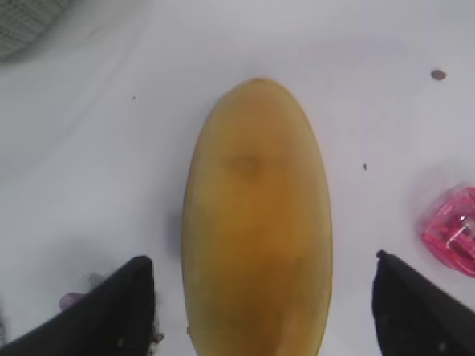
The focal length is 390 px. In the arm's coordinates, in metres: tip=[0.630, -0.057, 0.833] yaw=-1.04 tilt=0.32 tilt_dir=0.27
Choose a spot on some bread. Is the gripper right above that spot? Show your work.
Bread: at (257, 232)
Spot straight below the gripper: (262, 274)
Offset right in the image: about -0.001 m
Offset up in the image: about 0.014 m
Image right, in the arm's axes = (cos(yaw), sin(yaw)) = (cos(-1.04), sin(-1.04)) = (0.506, -0.862)
Image up, in the arm's axes = (-sin(yaw), cos(yaw)) = (0.862, 0.506)
Move = offset right * image right + offset up * image up = -0.001 * (0.506, -0.862) + 0.014 * (0.862, 0.506) = (0.012, 0.008) m
Goal = tip + move = (0.630, -0.057) + (0.012, 0.008) = (0.642, -0.049) m
Length of the move = sqrt(0.012^2 + 0.008^2) = 0.014 m
Lined up (within 0.02 m)? 0.014 < 0.02, so yes
